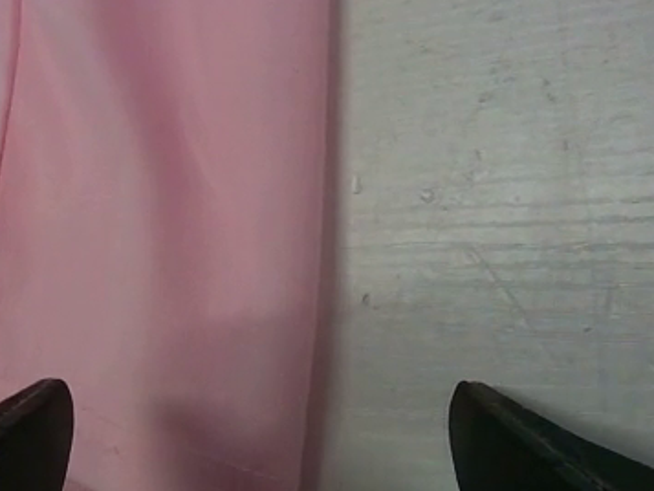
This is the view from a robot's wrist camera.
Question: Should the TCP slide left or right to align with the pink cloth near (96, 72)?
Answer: left

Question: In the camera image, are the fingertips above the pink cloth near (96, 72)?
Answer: no

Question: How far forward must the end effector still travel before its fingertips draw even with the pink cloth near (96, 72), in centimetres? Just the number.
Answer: 10.7

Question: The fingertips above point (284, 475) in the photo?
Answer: yes

